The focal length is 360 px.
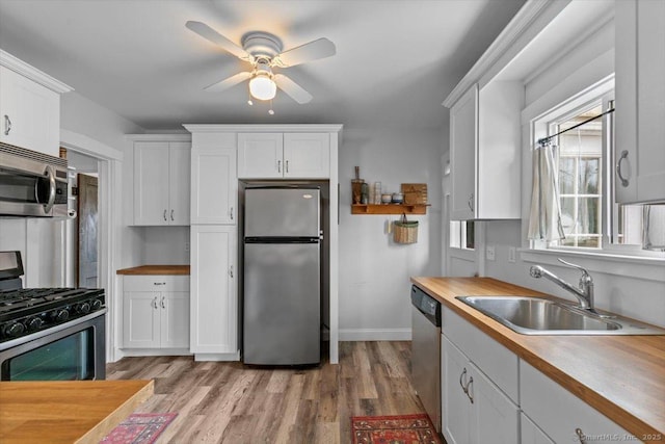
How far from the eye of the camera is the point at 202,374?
317 centimetres

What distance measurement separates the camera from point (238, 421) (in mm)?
2389

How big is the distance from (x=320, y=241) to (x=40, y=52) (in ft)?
8.07

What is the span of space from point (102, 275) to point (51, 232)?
27.2 inches

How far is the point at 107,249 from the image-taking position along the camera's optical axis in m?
3.48

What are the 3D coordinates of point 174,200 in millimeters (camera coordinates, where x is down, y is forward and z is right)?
(-225, 3676, -1631)

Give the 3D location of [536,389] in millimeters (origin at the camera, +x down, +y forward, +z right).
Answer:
(492, 1050, 600)

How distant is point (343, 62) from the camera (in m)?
2.46

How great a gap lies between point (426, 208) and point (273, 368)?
7.75ft

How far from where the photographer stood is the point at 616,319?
142 centimetres

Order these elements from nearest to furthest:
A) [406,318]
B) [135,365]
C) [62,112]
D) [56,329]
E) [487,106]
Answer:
[56,329], [487,106], [62,112], [135,365], [406,318]

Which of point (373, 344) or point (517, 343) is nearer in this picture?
point (517, 343)

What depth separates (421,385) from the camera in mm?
2475

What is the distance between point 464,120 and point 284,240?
5.95ft

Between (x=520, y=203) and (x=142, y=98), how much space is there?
316 cm

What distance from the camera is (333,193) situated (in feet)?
11.1

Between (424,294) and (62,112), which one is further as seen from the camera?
(62,112)

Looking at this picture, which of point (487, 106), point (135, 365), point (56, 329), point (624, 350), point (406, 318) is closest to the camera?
point (624, 350)

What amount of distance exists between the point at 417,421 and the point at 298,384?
1043 mm

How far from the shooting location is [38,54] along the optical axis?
2.38m

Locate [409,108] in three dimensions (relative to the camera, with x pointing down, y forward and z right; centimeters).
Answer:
(-109, 345, 75)

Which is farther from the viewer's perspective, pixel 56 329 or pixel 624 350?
pixel 56 329

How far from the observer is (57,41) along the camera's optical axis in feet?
7.21
